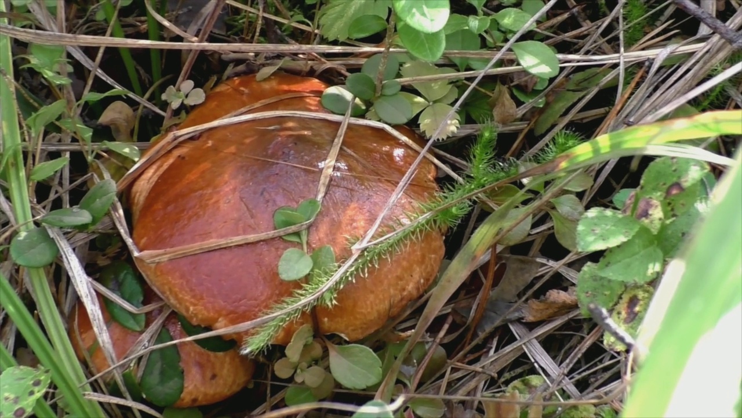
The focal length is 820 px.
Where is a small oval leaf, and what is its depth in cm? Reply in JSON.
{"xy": [66, 217], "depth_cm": 24.1}
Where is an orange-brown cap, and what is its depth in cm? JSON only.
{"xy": [271, 182], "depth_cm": 24.0}
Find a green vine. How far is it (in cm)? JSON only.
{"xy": [389, 246], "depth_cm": 23.7}
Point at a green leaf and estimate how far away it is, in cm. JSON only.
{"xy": [162, 373], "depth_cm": 24.9}
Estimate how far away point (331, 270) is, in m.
0.230
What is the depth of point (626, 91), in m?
0.265
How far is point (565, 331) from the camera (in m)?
0.270
